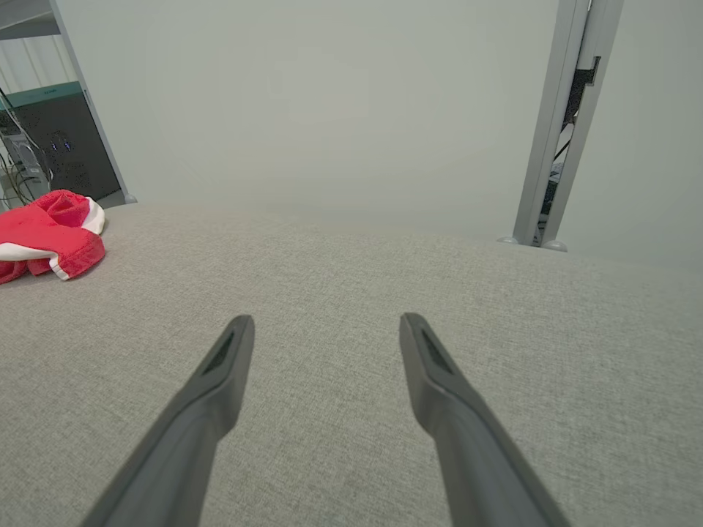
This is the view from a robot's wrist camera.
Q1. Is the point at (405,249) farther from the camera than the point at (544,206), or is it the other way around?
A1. The point at (544,206), I'd say.

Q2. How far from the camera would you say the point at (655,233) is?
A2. Roughly 555 millimeters.

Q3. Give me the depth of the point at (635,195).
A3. Close to 545 millimeters.

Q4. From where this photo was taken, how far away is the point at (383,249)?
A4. 349 millimeters, roughly.

